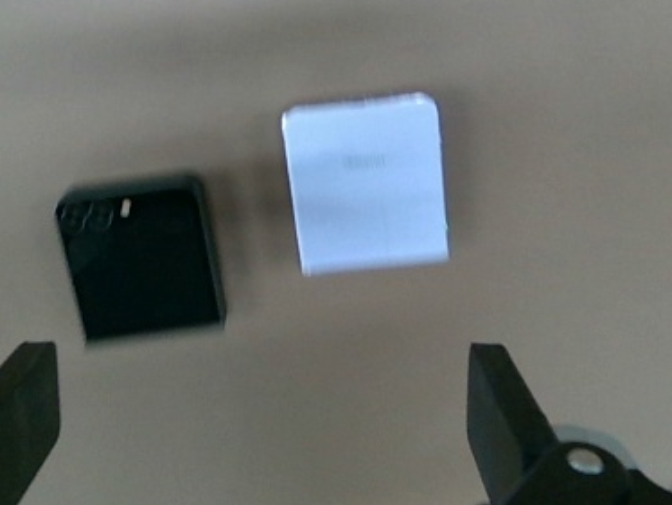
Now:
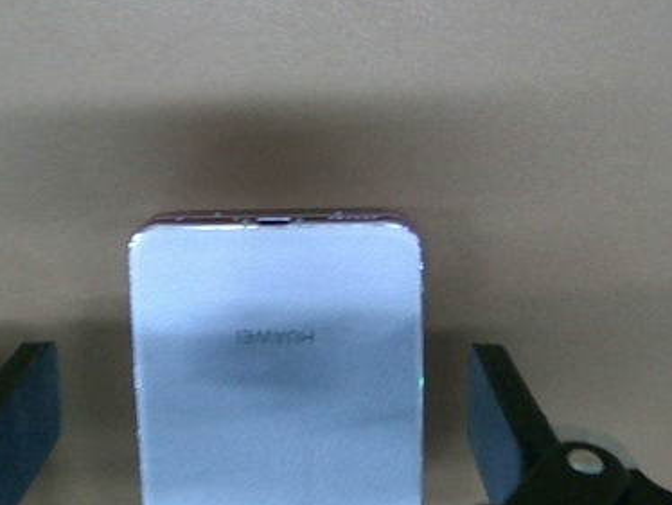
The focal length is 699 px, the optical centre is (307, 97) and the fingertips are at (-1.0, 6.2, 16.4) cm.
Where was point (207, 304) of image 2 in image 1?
[326, 148]
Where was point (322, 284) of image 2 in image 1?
[386, 133]
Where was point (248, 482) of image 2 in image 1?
[355, 241]
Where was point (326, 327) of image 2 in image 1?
[390, 154]
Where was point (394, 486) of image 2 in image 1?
[432, 234]
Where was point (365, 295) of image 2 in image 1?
[409, 135]
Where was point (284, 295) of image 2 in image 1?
[366, 139]
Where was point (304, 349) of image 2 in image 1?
[379, 167]
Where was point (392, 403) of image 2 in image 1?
[428, 191]
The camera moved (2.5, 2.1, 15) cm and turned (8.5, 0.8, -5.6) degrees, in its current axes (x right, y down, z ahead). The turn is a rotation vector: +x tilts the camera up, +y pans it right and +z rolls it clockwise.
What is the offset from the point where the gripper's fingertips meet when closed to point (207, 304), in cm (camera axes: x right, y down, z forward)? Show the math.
Match in image 1: (326, 148)
Lens distortion: small
Without the rotation = (326, 148) rotated by (-8.5, -0.8, 5.6) degrees = (306, 255)
Parallax in x = 306 - 207 = 99 px
Pixels from centre = 306 - 307 = -1 px
Depth = (focal length * move right - pixels from centre * move ahead) / parallax = (699 * 2.5 - (-1) * 15) / 99 = (1747.5 - (-15)) / 99 = 1762.5 / 99 = 17.8 cm
Right of the camera = (x - centre x) * depth / focal length = (207 - 307) * 17.8 / 699 = -2.5 cm
Down from the camera = (y - centre y) * depth / focal length = (304 - 97) * 17.8 / 699 = 5.3 cm
From the fingertips = (right, down, depth) - fingertips = (-2.5, 5.3, 17.8) - (-1.0, 6.2, 16.4) = (-1.5, -0.9, 1.4) cm
Would closing now pinch that exact spot? maybe
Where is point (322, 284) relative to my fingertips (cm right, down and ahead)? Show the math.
Match in image 1: (386, 133)
Lens distortion: small
Without the rotation = (386, 133) rotated by (-8.5, -0.8, 5.6) degrees = (368, 246)
Parallax in x = 368 - 322 = 46 px
Pixels from centre = 368 - 307 = 61 px
Depth = (focal length * move right - pixels from centre * move ahead) / parallax = (699 * 2.5 - 61 * 15) / 46 = (1747.5 - 915) / 46 = 832.5 / 46 = 18.1 cm
Right of the camera = (x - centre x) * depth / focal length = (322 - 307) * 18.1 / 699 = 0.4 cm
Down from the camera = (y - centre y) * depth / focal length = (284 - 97) * 18.1 / 699 = 4.8 cm
From the fingertips = (right, down, depth) - fingertips = (0.4, 4.8, 18.1) - (-1.0, 6.2, 16.4) = (1.4, -1.4, 1.7) cm
Would closing now pinch that exact spot? no
